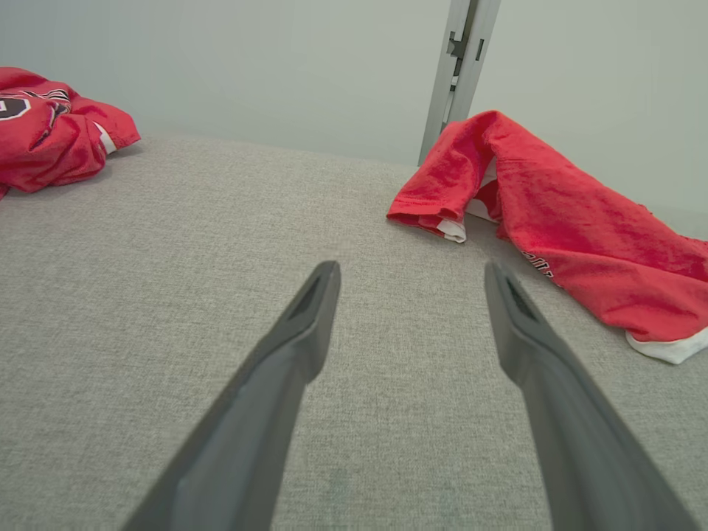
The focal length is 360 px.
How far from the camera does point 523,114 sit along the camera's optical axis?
660 millimetres

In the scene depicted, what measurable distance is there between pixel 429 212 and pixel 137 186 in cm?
24.7

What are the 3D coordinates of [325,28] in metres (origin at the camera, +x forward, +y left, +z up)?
(0.592, 0.048, 0.400)

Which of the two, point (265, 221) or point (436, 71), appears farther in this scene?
point (436, 71)

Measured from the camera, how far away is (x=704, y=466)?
6.54 inches

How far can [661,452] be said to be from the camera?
0.562ft

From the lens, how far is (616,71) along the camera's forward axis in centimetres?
59.7

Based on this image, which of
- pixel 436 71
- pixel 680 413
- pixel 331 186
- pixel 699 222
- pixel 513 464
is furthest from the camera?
pixel 436 71

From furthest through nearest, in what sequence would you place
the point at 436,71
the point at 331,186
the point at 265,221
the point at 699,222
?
the point at 436,71, the point at 699,222, the point at 331,186, the point at 265,221

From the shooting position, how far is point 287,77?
64.3cm

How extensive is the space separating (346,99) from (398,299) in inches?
21.28

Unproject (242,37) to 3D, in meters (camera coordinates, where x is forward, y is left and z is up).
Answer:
(0.608, 0.188, 0.386)

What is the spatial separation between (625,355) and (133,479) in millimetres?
276

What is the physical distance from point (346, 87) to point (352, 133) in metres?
0.08

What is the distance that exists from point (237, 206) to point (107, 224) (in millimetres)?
89

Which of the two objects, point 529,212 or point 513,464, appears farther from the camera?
point 529,212

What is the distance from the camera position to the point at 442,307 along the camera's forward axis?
0.769 ft

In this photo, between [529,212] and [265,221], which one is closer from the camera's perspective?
[529,212]

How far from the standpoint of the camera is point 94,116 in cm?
35.5

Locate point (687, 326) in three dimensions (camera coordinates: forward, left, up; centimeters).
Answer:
(20.7, -22.1, -4.1)

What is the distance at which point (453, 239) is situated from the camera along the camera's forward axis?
0.954ft

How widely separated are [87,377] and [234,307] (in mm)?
75

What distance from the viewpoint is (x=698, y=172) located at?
28.00 inches
